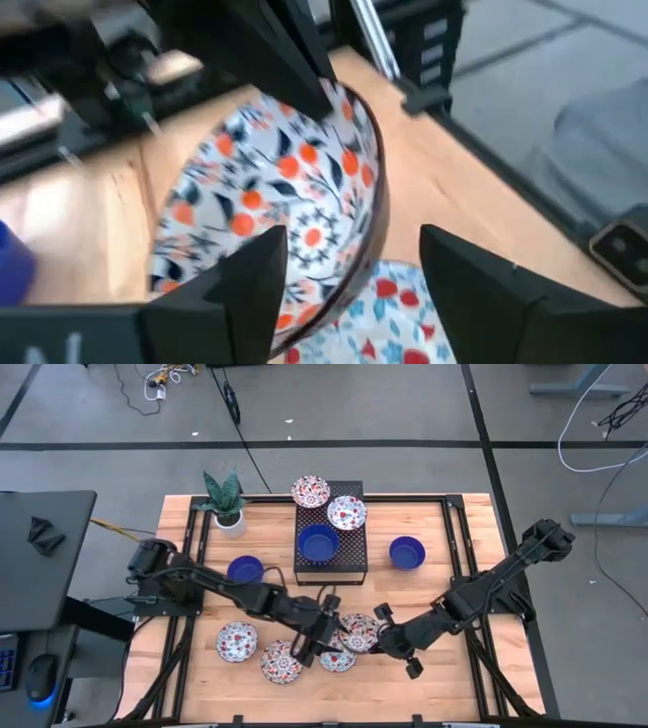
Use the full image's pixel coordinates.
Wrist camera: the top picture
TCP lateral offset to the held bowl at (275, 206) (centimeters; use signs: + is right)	-3.8
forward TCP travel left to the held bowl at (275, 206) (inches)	2.6
